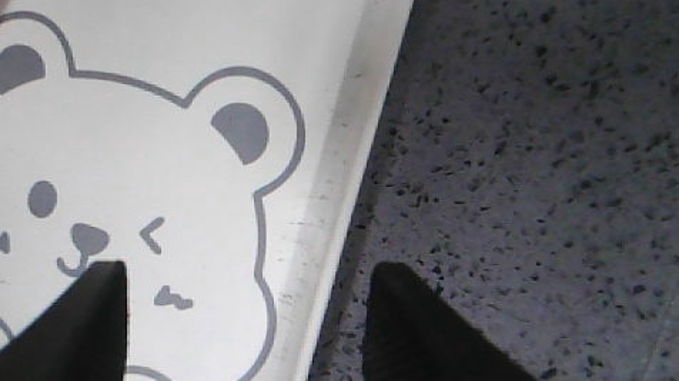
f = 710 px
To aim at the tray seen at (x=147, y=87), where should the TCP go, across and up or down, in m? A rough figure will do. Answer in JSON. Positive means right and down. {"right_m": -0.03, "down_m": -0.01}
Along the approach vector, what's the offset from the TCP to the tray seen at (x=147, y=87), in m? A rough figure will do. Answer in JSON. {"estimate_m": 0.09}
